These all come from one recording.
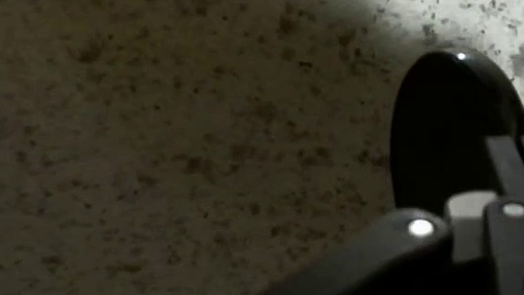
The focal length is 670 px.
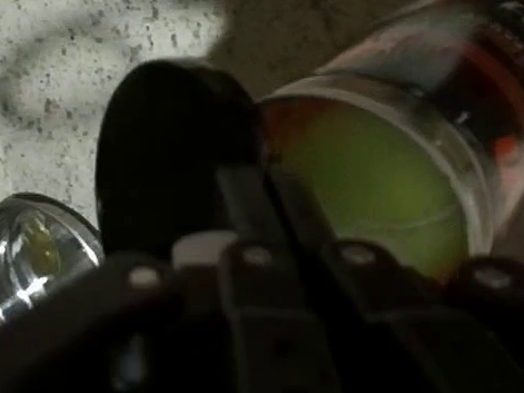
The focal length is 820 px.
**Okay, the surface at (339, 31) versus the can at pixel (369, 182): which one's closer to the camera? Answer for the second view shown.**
The can at pixel (369, 182)

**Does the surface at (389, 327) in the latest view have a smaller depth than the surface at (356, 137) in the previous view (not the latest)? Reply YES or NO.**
YES

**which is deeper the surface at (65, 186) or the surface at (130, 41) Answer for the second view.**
The surface at (65, 186)

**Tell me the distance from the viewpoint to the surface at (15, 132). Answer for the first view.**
0.300 metres

